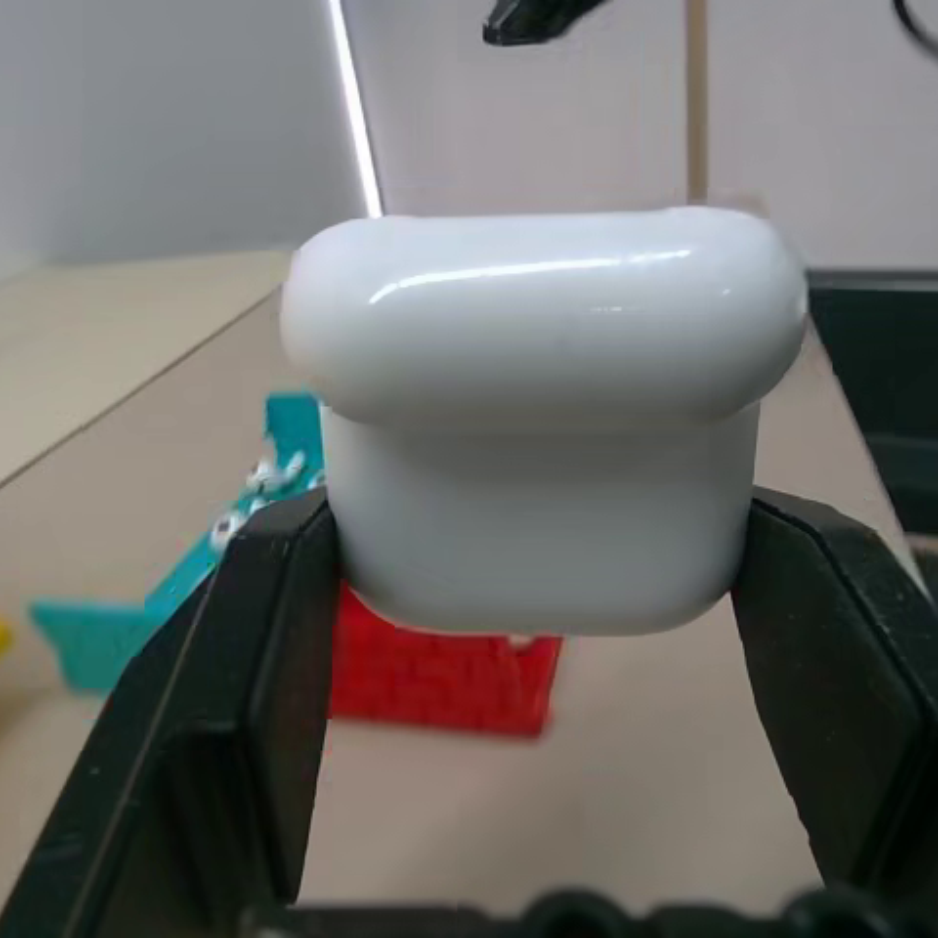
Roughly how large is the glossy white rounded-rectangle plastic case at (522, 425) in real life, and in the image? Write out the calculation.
Physical size ≈ 4.7 cm
Endpoints: (325, 433), (758, 416)
Size in pixels = sqrt((758 - 325)^2 + (433 - 416)^2) = 433 px
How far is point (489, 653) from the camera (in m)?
0.173
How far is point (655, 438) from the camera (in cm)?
8.1
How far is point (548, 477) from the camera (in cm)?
8.3
